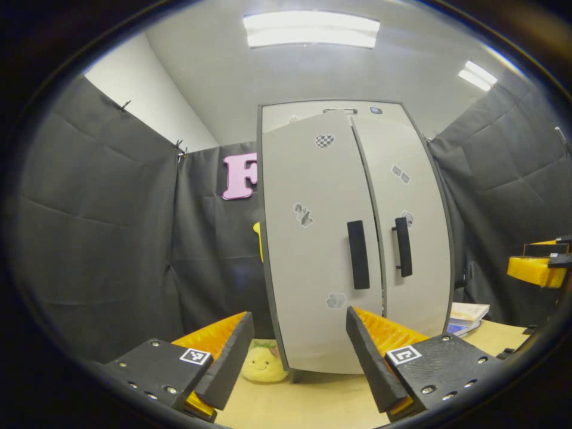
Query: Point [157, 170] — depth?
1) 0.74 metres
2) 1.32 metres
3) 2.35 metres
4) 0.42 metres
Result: 2) 1.32 metres
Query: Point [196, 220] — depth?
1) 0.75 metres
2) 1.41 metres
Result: 2) 1.41 metres
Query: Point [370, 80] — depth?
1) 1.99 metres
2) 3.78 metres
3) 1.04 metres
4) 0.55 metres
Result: 1) 1.99 metres
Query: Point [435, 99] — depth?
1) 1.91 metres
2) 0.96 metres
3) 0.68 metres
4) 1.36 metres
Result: 1) 1.91 metres
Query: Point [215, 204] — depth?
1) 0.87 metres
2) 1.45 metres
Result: 2) 1.45 metres
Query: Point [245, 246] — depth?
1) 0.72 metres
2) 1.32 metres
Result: 2) 1.32 metres
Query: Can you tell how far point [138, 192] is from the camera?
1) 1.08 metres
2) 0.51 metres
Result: 1) 1.08 metres
